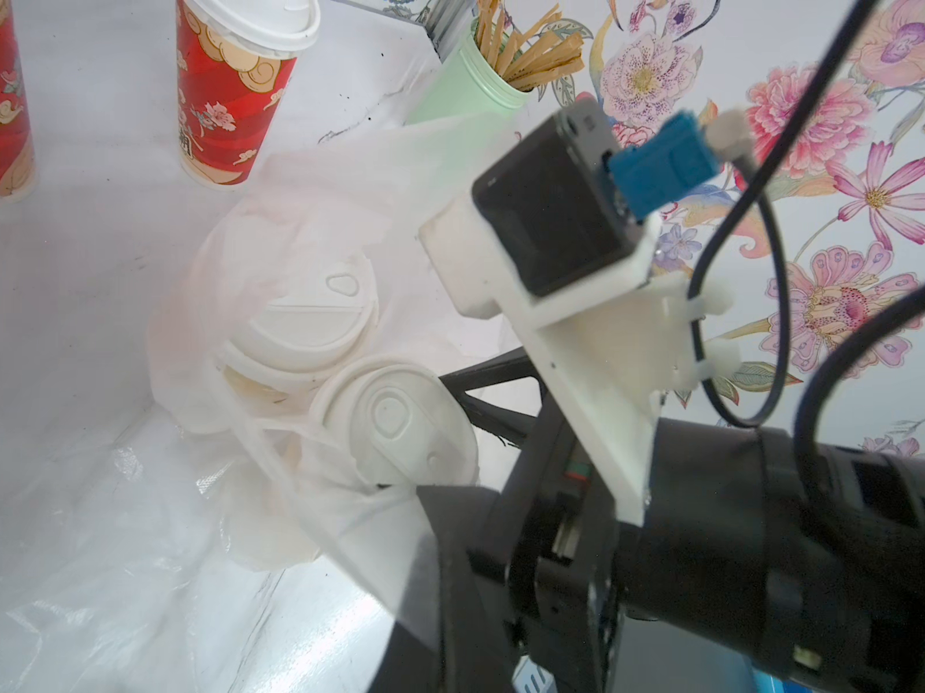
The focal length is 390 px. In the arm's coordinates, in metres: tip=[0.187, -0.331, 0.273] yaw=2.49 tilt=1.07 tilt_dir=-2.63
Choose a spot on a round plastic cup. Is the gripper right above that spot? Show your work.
Round plastic cup: pixel (414, 434)
Where the gripper would land: (234, 551)
Gap right in the picture: about 0.021 m
Gap up in the picture: about 0.041 m
Picture right, in the arm's axes = (cos(yaw), sin(yaw)) = (cos(2.49), sin(2.49)) = (-0.795, 0.606)
Picture up, in the arm's axes = (-sin(yaw), cos(yaw)) = (-0.606, -0.795)
Move = gap right * picture right + gap up * picture up = 0.021 * (-0.795, 0.606) + 0.041 * (-0.606, -0.795) = (-0.042, -0.020) m
Goal = tip + move = (0.187, -0.331) + (-0.042, -0.020) = (0.145, -0.351) m
Length of the move = sqrt((-0.042)^2 + (-0.020)^2) = 0.047 m
Lined up (within 0.02 m)? 0.047 >= 0.02, so no
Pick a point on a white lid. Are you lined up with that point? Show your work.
White lid: pixel (280, 25)
Where the gripper would land: (234, 551)
Gap right in the picture: about -0.067 m (measured parallel to the ground, though from here the point appears right of the landing spot)
Gap up in the picture: about 0.274 m
Picture right, in the arm's axes = (cos(yaw), sin(yaw)) = (cos(2.49), sin(2.49)) = (-0.795, 0.606)
Picture up, in the arm's axes = (-sin(yaw), cos(yaw)) = (-0.606, -0.795)
Move = gap right * picture right + gap up * picture up = -0.067 * (-0.795, 0.606) + 0.274 * (-0.606, -0.795) = (-0.113, -0.258) m
Goal = tip + move = (0.187, -0.331) + (-0.113, -0.258) = (0.074, -0.589) m
Length of the move = sqrt((-0.113)^2 + (-0.258)^2) = 0.282 m
Lined up (within 0.02 m)? 0.282 >= 0.02, so no
